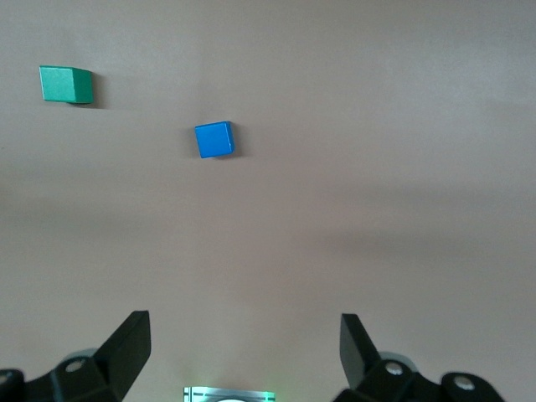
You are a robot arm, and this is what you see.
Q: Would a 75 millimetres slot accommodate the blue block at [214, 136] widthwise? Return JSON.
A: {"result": true}
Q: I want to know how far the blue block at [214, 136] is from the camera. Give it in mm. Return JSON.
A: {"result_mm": 491}
